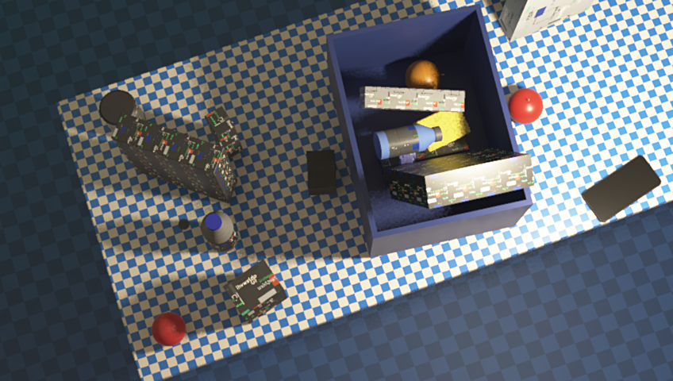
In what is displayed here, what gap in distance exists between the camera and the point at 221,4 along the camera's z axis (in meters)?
3.25

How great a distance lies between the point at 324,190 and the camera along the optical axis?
6.998 feet

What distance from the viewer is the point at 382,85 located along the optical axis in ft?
7.27

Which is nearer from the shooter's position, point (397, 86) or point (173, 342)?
point (173, 342)

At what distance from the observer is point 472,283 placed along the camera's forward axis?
3.06m

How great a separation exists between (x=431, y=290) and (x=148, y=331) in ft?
3.76

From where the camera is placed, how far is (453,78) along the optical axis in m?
2.22

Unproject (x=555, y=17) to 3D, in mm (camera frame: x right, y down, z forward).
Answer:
(455, -360, 2203)

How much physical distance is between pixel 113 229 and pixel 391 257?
1.860 feet

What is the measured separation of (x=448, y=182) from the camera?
1.85 meters

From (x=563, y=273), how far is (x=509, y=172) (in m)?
1.25

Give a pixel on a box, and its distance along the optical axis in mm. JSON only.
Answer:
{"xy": [460, 177], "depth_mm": 1862}

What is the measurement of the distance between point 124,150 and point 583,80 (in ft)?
3.13

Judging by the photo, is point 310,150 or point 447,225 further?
point 310,150

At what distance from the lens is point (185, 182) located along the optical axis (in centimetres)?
210.7

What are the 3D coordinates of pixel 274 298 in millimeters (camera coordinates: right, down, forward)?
(-118, 206, 2016)

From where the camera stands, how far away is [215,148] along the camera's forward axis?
1.92 meters
